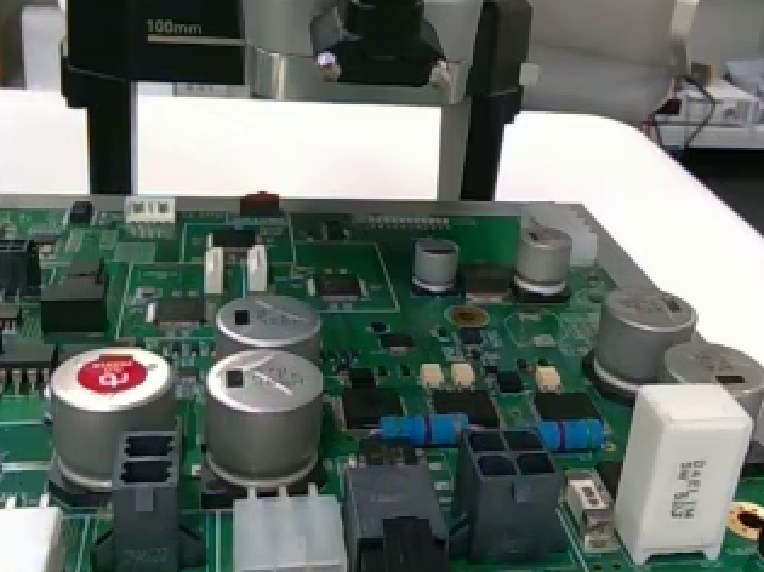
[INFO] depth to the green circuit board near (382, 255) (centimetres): 23.1
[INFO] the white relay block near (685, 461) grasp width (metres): 0.016
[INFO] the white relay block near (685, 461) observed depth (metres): 0.133
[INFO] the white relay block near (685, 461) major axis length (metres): 0.025
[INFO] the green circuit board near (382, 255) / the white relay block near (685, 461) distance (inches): 4.4
